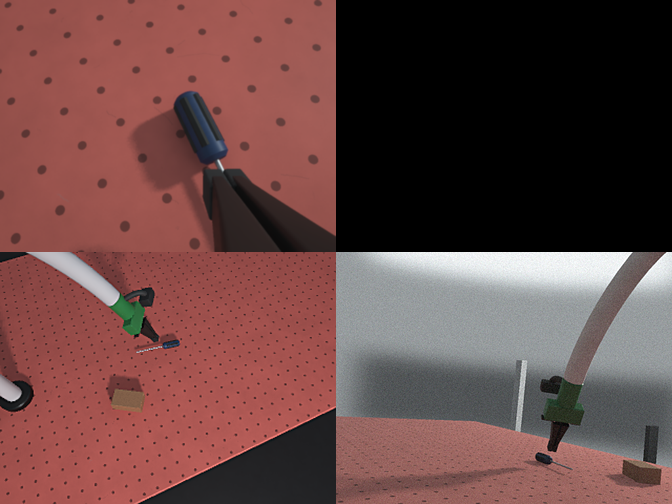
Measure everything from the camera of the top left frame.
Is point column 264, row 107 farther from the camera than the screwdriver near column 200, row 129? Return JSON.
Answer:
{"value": true}
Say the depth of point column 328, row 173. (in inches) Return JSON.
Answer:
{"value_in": 6.4}
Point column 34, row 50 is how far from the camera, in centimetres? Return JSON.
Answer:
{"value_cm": 21.1}
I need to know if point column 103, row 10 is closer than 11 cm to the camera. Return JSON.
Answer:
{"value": false}
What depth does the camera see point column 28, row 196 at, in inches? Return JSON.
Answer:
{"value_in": 6.7}
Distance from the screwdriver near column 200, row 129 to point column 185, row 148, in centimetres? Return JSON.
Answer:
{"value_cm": 2.5}
